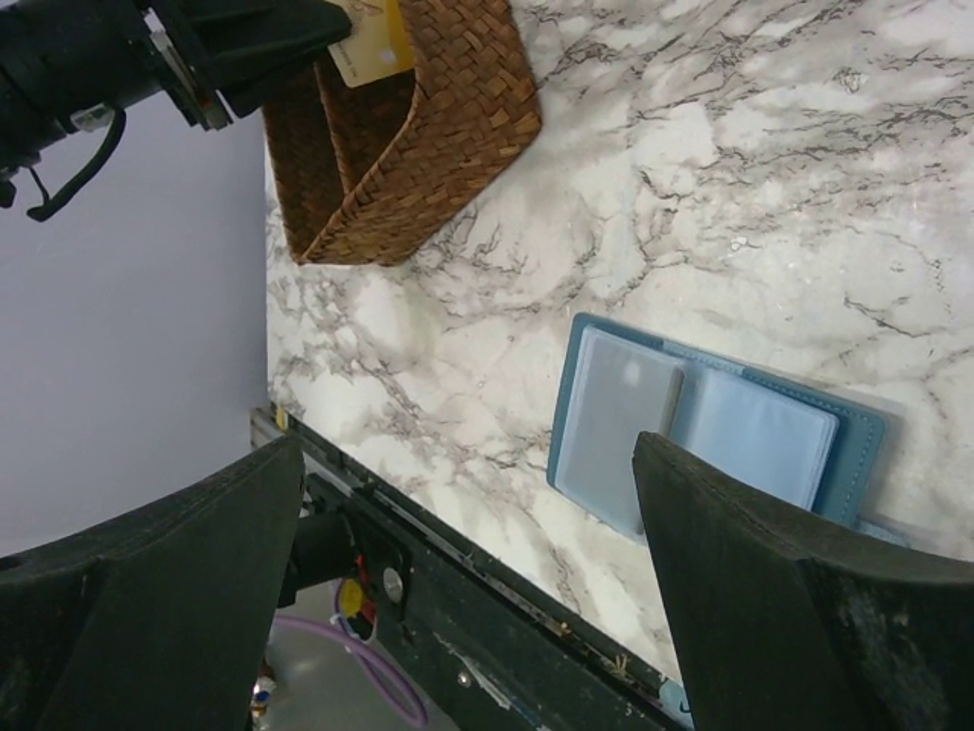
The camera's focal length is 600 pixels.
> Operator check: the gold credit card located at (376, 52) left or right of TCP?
Confirmed: left.
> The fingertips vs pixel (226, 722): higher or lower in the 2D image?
The fingertips are higher in the 2D image.
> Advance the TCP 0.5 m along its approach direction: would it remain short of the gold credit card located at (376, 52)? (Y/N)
N
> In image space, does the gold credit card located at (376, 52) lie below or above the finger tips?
In the photo, the gold credit card located at (376, 52) is above the finger tips.
